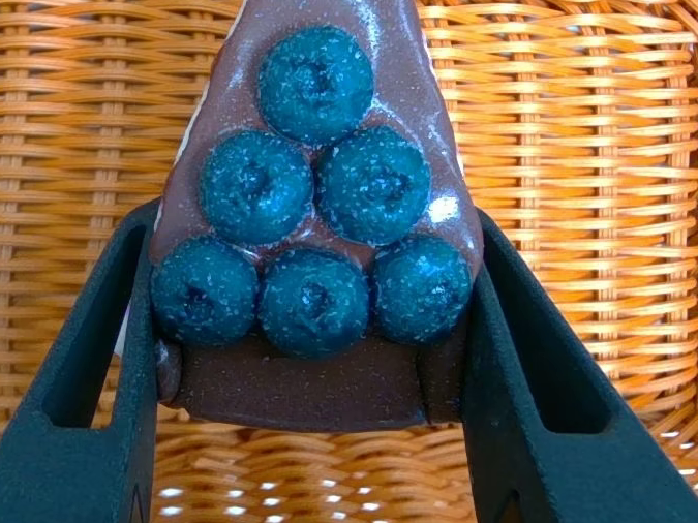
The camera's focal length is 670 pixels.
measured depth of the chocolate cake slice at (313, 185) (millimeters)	88
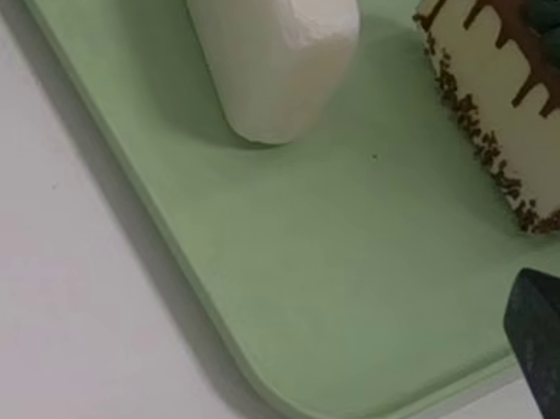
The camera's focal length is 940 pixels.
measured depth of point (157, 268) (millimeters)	296
